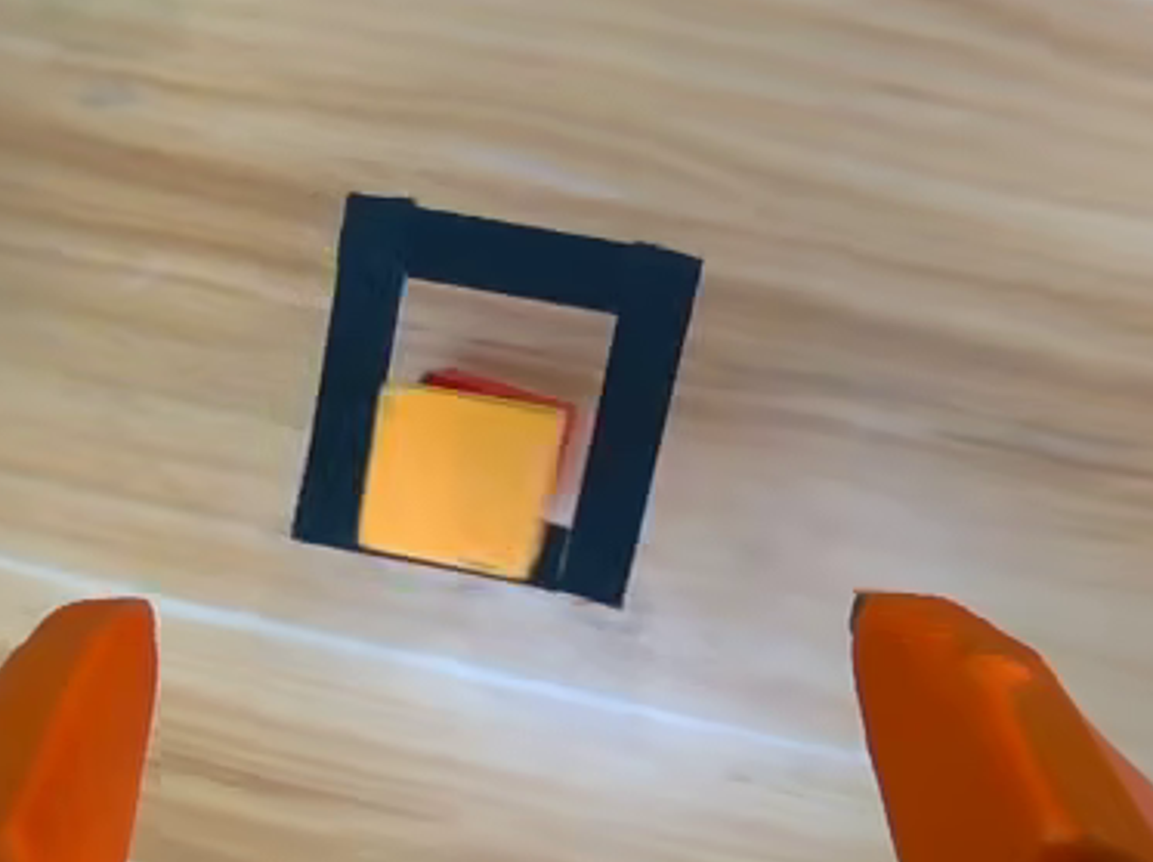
<question>How wide is the yellow cube from the gripper's point of view (meters)?</question>
<answer>~0.041 metres</answer>
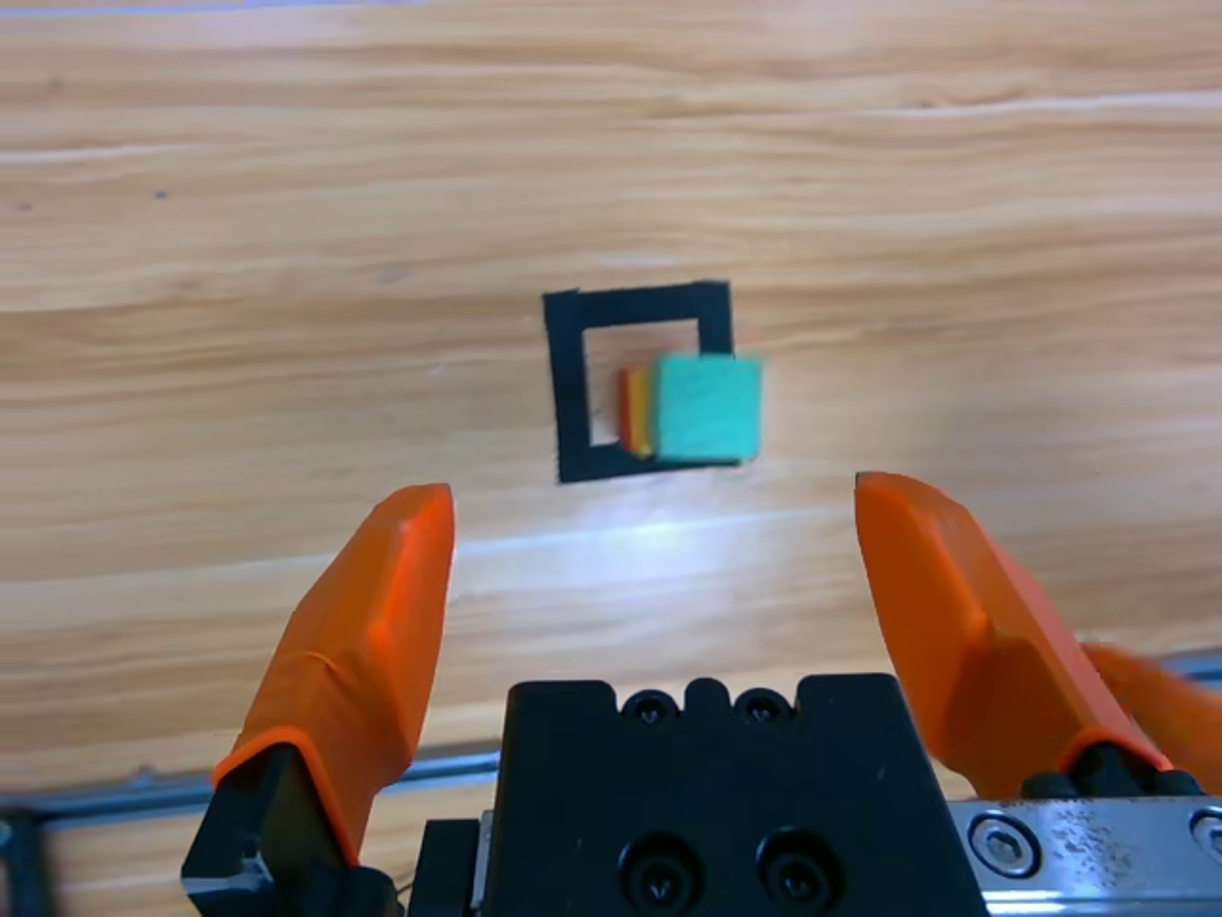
<question>How wide is the green cube from the gripper's point of view (meters)?</question>
<answer>~0.043 metres</answer>
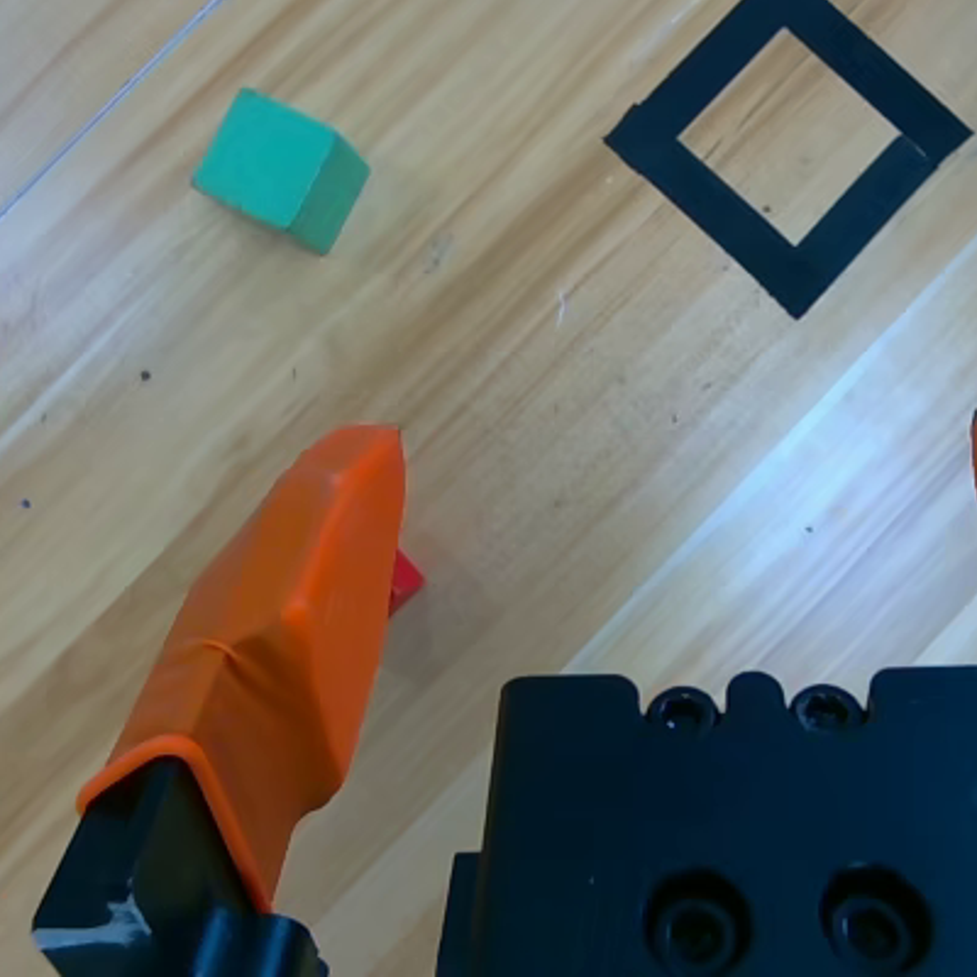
<question>How wide is the black tape square at (782, 1) from the gripper's point of view (meters)?</question>
<answer>~0.100 metres</answer>
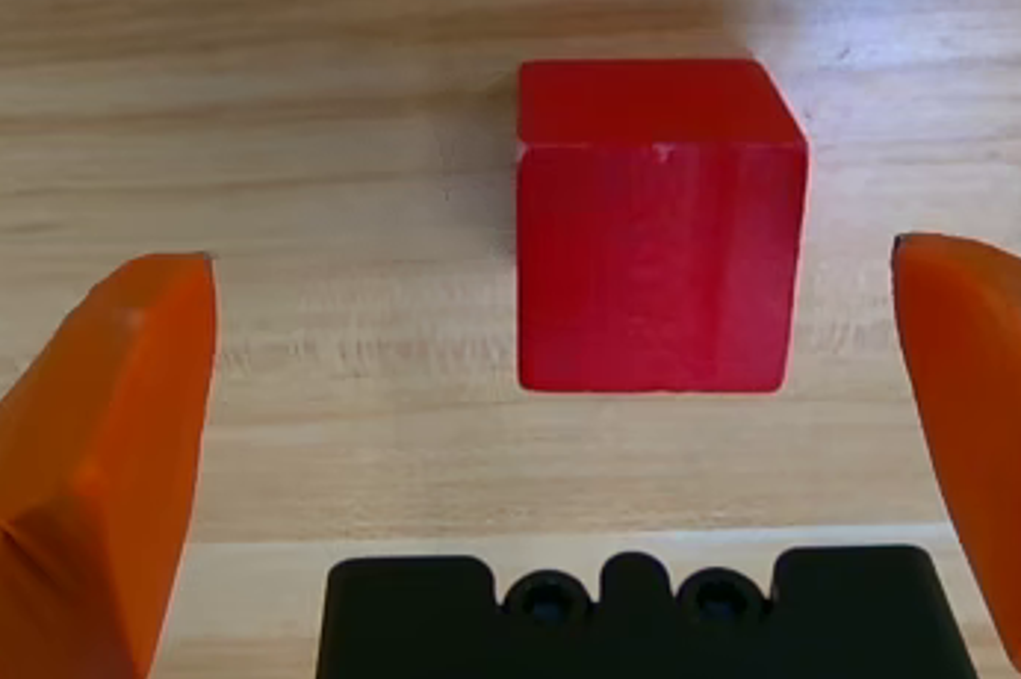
<question>How wide is the red cube from the gripper's point of view (meters)?</question>
<answer>~0.039 metres</answer>
